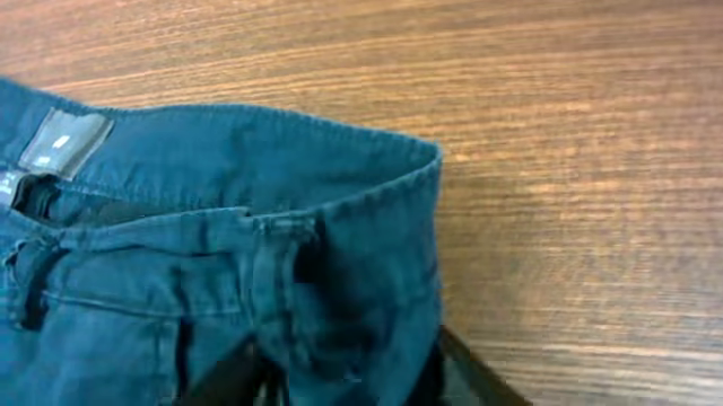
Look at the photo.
What distance is the waistband at (250, 128) from the camera at, in mm? Roughly is fine. Write numbers in words.
Answer:
One hundred thirty-four millimetres
If I'm looking through this camera, how far away is the point at (402, 263), in mm? Roughly is fine. Write numbers in words.
Answer:
One hundred three millimetres
For this image, determine the depth of the point at (506, 165). (in mm) Roughly is fine. Write numbers in words.
Answer:
One hundred thirteen millimetres
Out of the point at (369, 69) and the point at (103, 38), which one is the farther away?
Answer:
The point at (103, 38)
Which is the more distant of the point at (162, 77) and the point at (364, 306)?
Answer:
The point at (162, 77)
Measure the straight-line distance from the point at (369, 69) to the waistband at (250, 128). (in mm) Roughly is fine. Write numbers in words.
Answer:
Fifty millimetres
What distance separates the point at (497, 107) from the camera, in mm? Roughly is fine. Write numbers in words.
Answer:
One hundred twenty millimetres
